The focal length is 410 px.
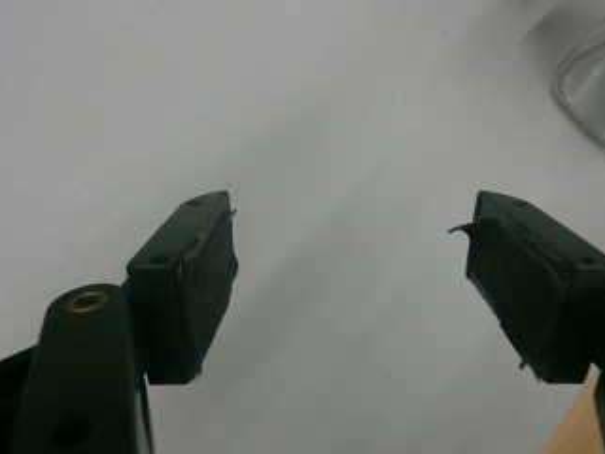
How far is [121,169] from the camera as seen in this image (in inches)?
8.61

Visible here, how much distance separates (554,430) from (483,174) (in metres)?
0.131

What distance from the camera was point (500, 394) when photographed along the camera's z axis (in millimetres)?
192

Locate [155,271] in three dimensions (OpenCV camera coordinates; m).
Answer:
(-0.026, 0.008, 0.074)

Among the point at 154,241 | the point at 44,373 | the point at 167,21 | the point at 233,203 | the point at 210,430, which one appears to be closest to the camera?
the point at 44,373

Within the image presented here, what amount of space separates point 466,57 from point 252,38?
0.413ft

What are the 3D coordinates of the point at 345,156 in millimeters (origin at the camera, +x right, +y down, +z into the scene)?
(23, -38, 221)

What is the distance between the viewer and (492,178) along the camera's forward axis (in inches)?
8.61

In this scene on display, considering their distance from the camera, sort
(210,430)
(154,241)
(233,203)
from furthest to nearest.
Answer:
(233,203)
(210,430)
(154,241)

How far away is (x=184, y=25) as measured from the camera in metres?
0.241

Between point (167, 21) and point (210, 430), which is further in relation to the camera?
point (167, 21)

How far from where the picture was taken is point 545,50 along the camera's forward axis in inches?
9.41

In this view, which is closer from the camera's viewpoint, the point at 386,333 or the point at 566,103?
the point at 386,333

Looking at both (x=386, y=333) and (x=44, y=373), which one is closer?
(x=44, y=373)

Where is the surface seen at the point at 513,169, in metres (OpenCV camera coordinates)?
(0.117, -0.032, 0.220)

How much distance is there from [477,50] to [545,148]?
7.1 centimetres

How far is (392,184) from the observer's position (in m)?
0.218

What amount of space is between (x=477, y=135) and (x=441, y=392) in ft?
0.454

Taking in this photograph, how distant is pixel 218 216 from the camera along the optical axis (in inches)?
3.78

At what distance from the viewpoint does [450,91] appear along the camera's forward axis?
232 mm

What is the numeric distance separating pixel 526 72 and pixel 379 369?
0.626ft

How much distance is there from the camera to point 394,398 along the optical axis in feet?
0.627
